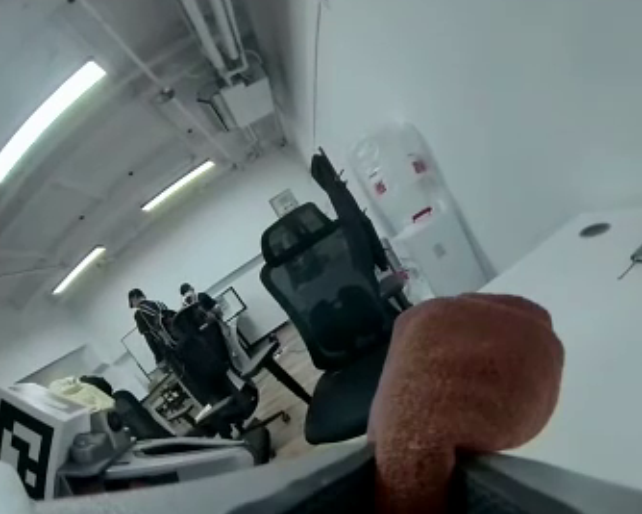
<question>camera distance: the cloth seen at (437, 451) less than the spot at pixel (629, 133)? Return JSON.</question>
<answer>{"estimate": true}</answer>
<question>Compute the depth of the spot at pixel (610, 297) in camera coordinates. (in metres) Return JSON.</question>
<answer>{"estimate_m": 0.266}</answer>
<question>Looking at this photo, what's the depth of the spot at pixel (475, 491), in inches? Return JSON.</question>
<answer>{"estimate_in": 2.3}</answer>
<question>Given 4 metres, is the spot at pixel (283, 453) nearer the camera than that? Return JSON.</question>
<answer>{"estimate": true}</answer>
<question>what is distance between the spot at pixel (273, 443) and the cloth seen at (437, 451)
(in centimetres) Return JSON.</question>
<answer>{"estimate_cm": 238.9}</answer>
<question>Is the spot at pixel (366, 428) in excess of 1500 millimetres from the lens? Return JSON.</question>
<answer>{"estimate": false}</answer>
